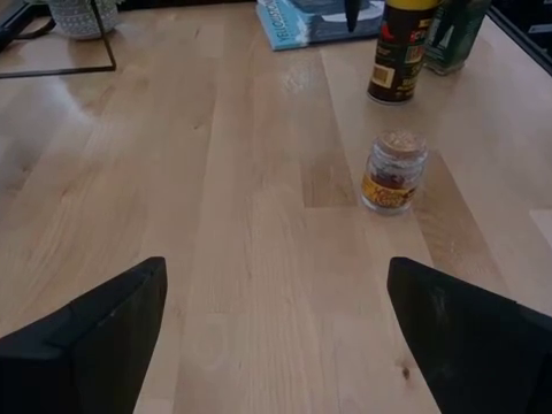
Turn this picture through a full turn: is the small cork-topped jar @ [392, 177] then on the right or left of it?
right
If the camera focused exactly on the small cork-topped jar @ [392, 177], would the green-lidded jar @ [447, 44] be blurred because it lies behind the focus or in front of the focus?
behind the focus
Under the convention that brightness falls off with distance from the lens in a depth image, which object shows up more brightly, the small cork-topped jar @ [392, 177] or the green-lidded jar @ [447, 44]?
the small cork-topped jar
Laying a cloth over one half of the frame, left or right, which half leaves the small cork-topped jar @ [392, 177] covered?
right
